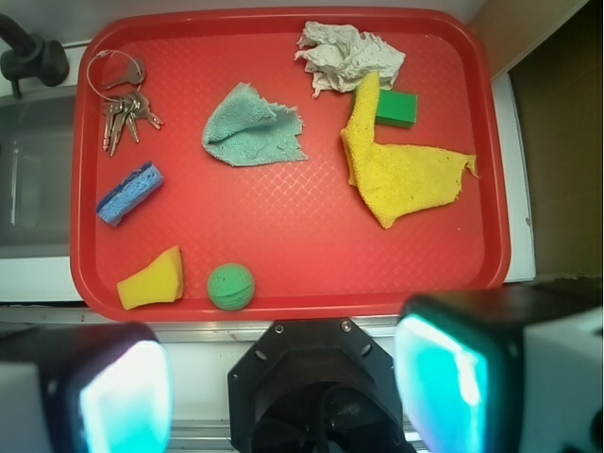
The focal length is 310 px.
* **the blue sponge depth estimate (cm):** 27.5
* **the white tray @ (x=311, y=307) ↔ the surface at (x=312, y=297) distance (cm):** no white tray in view
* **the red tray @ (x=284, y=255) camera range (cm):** 29.0
